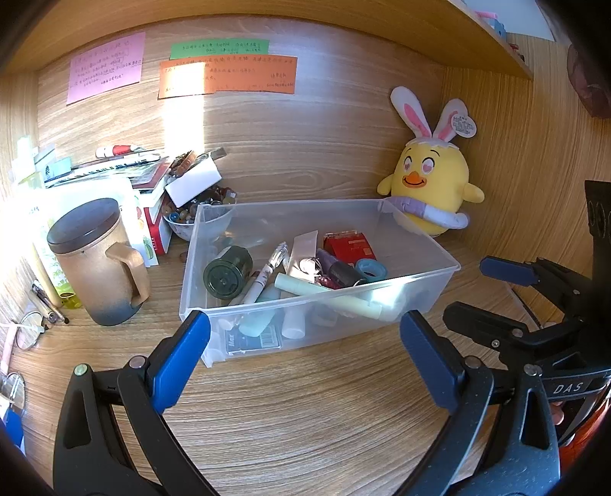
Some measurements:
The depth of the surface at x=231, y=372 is 17.5cm.
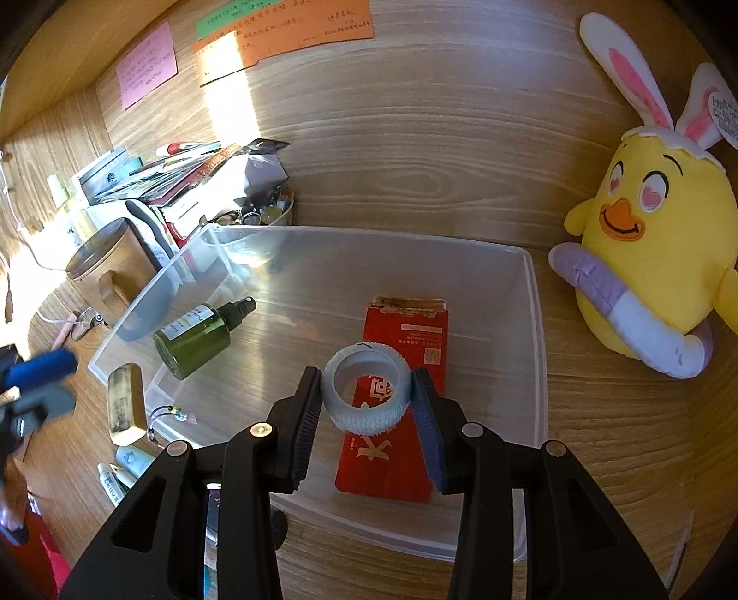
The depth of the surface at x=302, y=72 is 19.9cm.
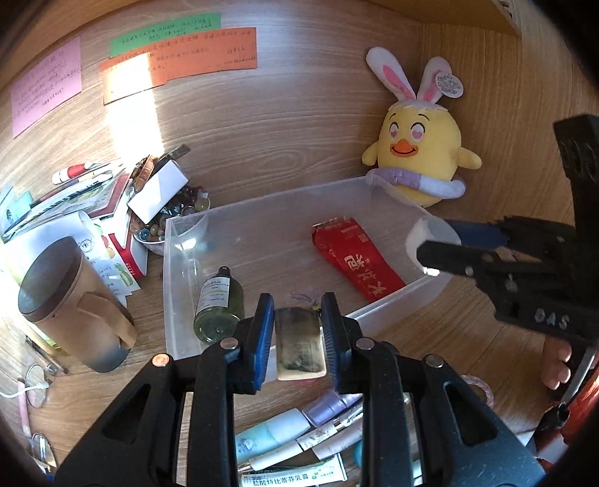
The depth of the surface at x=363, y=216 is 31.2cm.
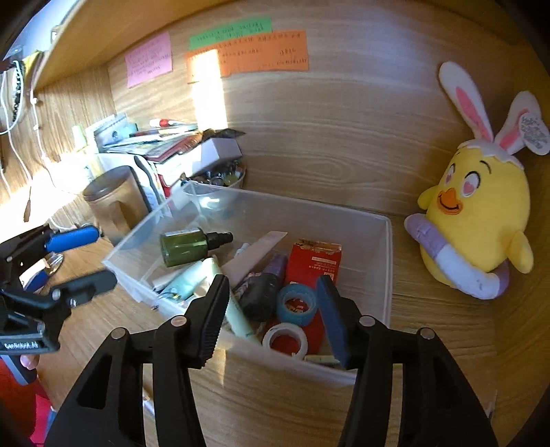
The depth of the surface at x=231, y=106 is 29.8cm.
